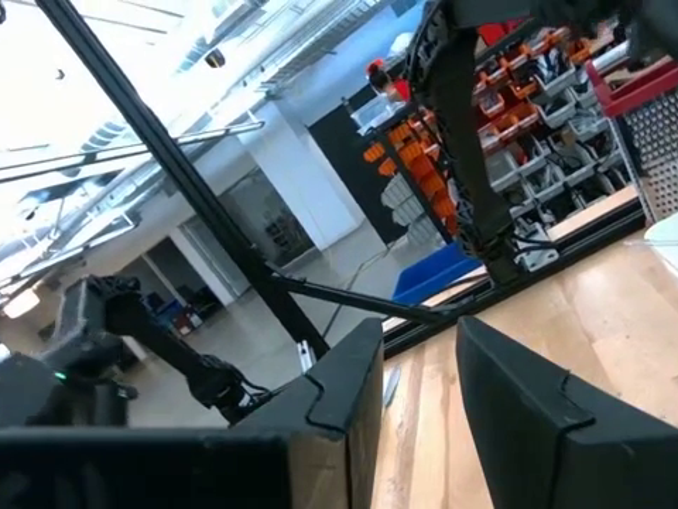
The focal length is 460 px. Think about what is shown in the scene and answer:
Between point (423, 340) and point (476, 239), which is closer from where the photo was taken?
point (476, 239)

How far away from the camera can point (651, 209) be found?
556 mm

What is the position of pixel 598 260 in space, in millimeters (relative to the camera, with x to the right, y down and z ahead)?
(385, 9, 651)

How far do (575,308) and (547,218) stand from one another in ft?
6.449

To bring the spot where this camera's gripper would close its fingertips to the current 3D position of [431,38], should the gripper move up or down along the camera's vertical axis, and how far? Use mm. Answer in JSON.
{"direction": "up", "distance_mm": 252}

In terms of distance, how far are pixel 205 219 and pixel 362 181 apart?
4.107m

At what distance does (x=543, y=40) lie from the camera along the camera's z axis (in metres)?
2.083

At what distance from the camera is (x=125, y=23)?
387.4cm

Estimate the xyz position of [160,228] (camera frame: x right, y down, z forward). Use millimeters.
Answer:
(-1938, -284, 5149)

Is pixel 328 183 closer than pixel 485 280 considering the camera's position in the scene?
No

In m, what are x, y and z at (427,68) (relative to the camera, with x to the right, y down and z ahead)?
(0.100, -0.209, 0.510)

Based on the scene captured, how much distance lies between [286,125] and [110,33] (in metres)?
1.963

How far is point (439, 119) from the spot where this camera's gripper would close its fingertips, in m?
0.501

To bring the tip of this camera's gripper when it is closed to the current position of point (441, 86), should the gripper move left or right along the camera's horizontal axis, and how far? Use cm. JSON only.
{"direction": "right", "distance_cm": 10.1}

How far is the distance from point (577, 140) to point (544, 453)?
2496mm

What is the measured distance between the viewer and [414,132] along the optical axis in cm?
265.4

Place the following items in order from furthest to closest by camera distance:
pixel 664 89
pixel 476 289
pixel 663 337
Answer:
pixel 476 289, pixel 664 89, pixel 663 337

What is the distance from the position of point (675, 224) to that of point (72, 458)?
1.824 ft

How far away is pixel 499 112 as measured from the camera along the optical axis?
90.34 inches

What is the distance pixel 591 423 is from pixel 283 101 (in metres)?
5.513

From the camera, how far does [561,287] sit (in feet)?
2.150

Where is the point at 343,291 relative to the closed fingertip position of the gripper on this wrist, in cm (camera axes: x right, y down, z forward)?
(-0.9, 4.7, 70.5)

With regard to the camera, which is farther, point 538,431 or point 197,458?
point 538,431

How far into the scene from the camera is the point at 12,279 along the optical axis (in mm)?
4872

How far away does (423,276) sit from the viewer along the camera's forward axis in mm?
2698

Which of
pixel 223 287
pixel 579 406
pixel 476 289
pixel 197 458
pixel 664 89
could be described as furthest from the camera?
pixel 223 287

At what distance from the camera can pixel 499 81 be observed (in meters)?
2.220
